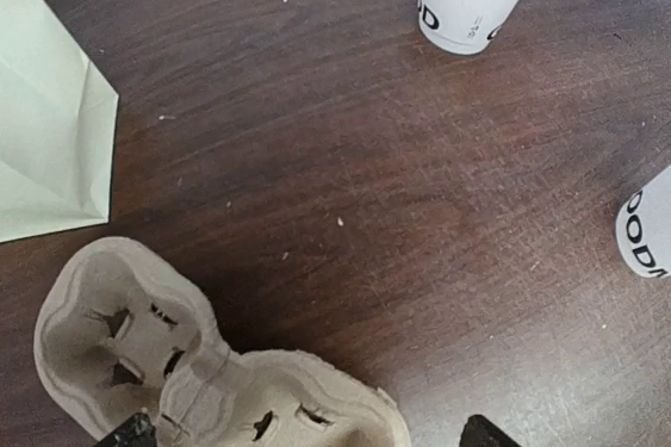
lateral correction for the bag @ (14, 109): left
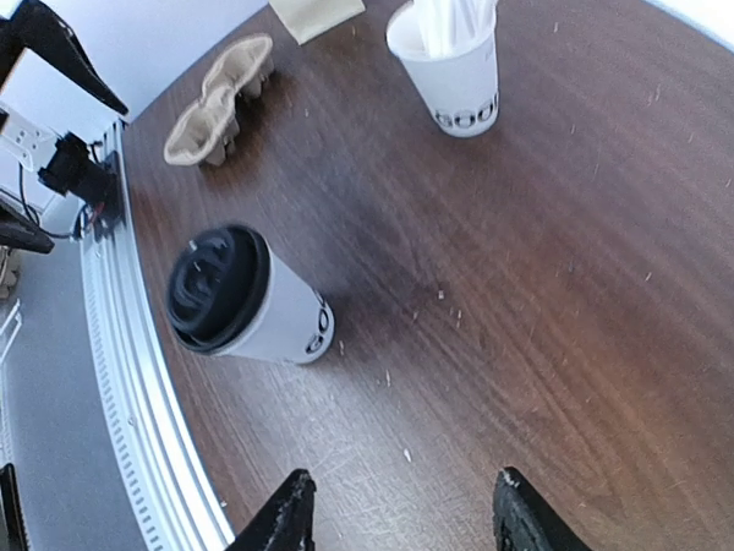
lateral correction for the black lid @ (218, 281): left
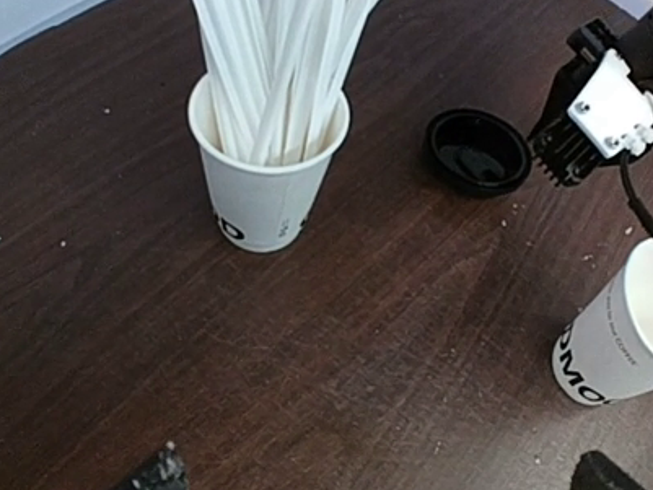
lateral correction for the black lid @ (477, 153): right
